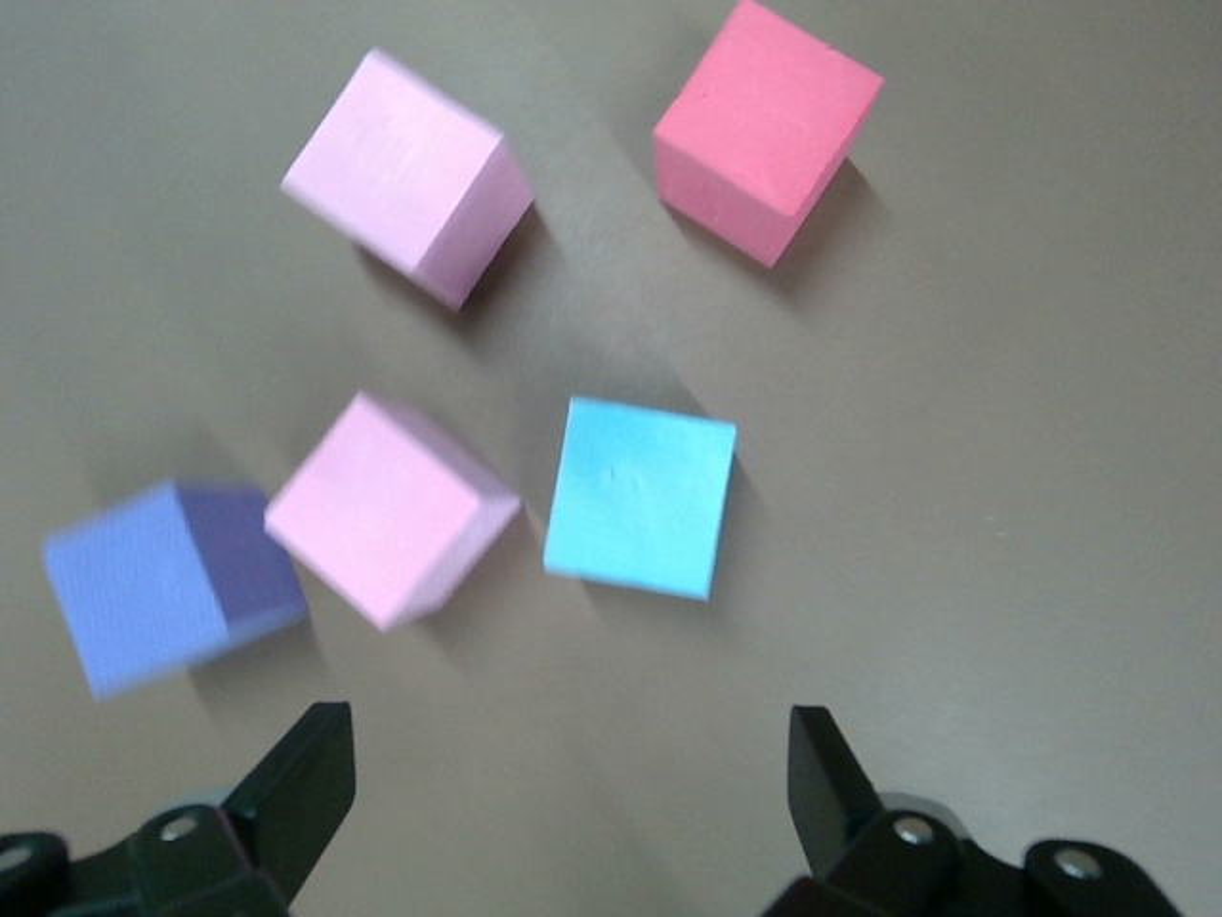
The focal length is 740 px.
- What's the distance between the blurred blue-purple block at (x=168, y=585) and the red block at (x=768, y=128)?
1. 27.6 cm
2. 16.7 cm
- 1
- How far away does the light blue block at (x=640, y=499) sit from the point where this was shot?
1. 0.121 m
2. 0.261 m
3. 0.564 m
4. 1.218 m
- 2
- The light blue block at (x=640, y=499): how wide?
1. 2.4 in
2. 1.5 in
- 1
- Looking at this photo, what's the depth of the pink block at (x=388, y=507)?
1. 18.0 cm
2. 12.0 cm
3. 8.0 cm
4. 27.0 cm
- 4
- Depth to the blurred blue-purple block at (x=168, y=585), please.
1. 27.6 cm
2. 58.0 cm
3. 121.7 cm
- 1
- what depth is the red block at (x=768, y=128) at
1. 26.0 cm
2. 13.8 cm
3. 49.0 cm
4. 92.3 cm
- 1
